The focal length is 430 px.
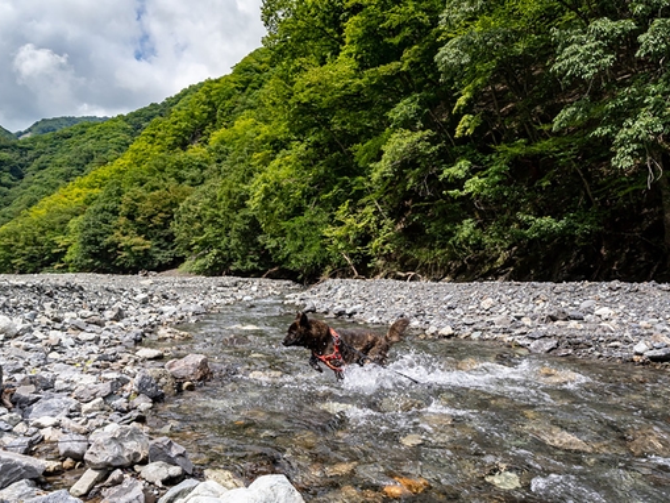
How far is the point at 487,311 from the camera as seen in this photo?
1041 cm

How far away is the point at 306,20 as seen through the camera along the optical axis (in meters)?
22.8

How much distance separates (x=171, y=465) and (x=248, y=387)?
8.82 feet

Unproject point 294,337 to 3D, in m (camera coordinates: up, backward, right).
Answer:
(-1.23, -6.16, -0.57)

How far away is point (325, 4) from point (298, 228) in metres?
11.8

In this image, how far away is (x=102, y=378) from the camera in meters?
5.93

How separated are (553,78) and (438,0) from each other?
6.11m

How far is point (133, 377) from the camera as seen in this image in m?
6.25

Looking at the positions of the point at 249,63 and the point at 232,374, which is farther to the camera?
the point at 249,63

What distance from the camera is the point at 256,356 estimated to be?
26.7 feet

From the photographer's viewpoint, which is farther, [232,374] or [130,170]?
[130,170]

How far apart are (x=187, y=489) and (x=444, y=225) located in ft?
52.7

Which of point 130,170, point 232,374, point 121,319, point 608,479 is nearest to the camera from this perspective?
point 608,479

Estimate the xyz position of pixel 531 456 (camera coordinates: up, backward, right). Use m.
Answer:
(-1.92, -3.92, 1.85)

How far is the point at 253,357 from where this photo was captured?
8.03 meters

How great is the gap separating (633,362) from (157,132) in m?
81.9

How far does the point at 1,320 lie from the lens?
8583 millimetres

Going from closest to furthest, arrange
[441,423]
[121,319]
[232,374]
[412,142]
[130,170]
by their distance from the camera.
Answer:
[441,423]
[232,374]
[121,319]
[412,142]
[130,170]

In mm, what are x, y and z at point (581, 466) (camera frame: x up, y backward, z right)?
(-1926, -3694, 2204)

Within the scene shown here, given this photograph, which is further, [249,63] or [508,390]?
[249,63]

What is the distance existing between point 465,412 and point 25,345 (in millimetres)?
7185

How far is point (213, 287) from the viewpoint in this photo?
2284 centimetres

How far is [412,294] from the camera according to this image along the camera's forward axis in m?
13.8
